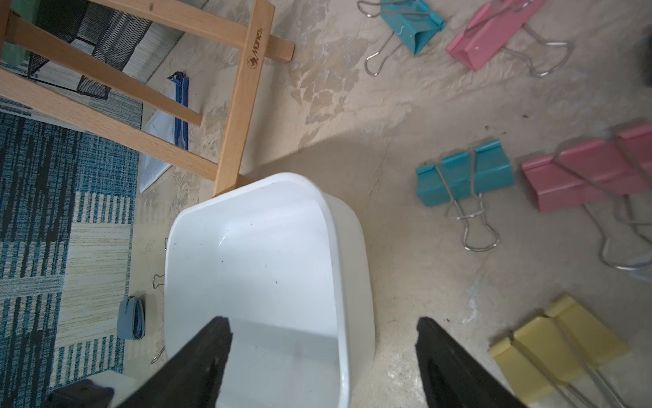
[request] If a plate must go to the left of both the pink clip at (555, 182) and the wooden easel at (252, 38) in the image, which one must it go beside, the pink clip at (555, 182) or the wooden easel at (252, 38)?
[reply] the wooden easel
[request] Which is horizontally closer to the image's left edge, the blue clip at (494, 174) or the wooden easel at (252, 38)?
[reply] the wooden easel
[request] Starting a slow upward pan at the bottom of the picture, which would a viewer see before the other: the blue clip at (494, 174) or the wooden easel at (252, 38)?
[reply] the blue clip
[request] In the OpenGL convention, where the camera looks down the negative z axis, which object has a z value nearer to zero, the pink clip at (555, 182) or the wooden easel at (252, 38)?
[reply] the pink clip
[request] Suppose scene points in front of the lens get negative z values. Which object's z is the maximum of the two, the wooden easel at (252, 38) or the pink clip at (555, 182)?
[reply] the pink clip
